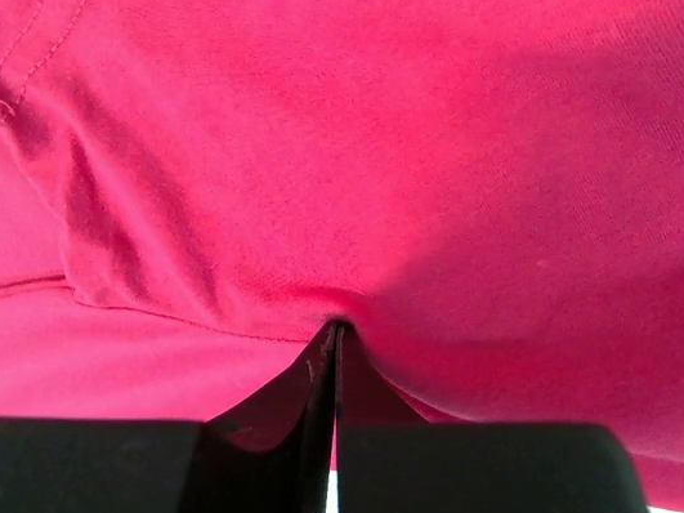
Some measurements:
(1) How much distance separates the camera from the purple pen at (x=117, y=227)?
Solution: I can't see the purple pen here.
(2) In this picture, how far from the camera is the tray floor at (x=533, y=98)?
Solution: I don't see any tray floor in this image.
(3) Give the pixel coordinates of the cloth.
Solution: (x=450, y=159)
